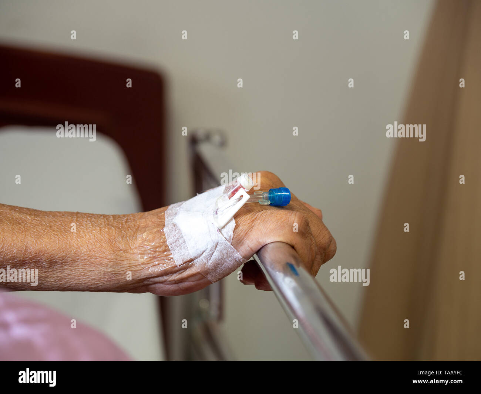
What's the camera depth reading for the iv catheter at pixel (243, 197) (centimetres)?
47.1 centimetres
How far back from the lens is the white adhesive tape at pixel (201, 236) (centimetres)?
47.6 centimetres
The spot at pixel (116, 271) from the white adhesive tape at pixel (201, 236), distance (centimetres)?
8.0 centimetres
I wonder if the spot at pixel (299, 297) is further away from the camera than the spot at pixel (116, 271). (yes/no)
No
